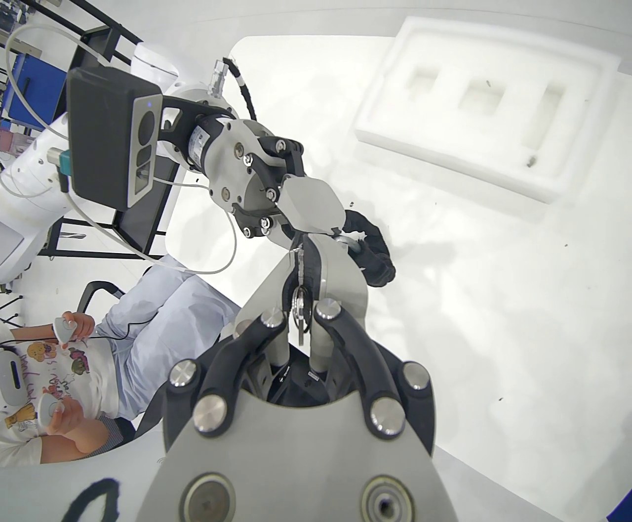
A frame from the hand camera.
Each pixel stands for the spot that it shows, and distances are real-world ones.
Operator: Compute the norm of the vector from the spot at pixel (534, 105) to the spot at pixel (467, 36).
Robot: About 14.1 cm.
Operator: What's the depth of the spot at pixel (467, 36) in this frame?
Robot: 31.3 cm or so.
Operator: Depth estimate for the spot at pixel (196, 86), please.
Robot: The spot at pixel (196, 86) sits about 20.9 cm away.
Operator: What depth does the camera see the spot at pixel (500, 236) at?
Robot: Roughly 31.9 cm from the viewpoint.
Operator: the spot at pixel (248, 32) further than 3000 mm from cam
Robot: No
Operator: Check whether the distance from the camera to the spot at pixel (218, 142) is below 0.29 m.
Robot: Yes
